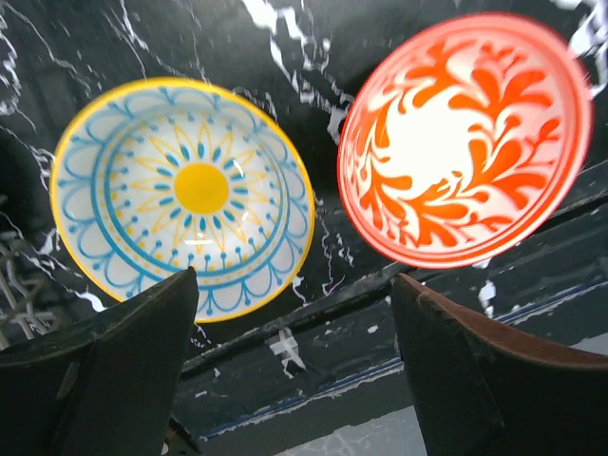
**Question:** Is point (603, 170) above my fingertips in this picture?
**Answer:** Yes

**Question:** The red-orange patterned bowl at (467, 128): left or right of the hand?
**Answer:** Right

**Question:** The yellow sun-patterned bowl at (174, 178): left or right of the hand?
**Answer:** Left

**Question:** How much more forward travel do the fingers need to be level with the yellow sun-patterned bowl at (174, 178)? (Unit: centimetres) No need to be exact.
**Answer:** 8cm

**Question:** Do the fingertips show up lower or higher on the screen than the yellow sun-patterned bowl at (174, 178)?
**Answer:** Lower

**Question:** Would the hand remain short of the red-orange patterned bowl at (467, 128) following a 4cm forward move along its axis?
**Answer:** Yes

